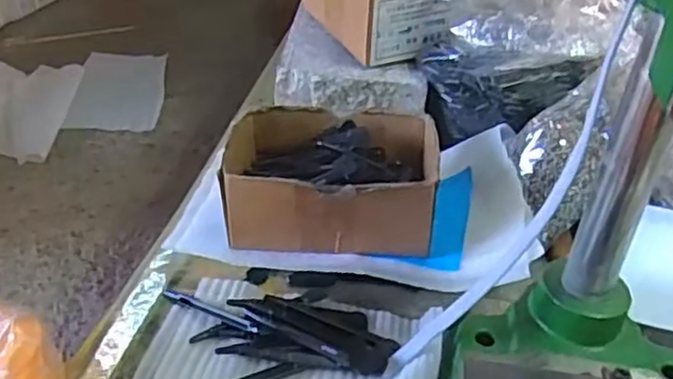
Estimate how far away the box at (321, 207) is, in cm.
57.7
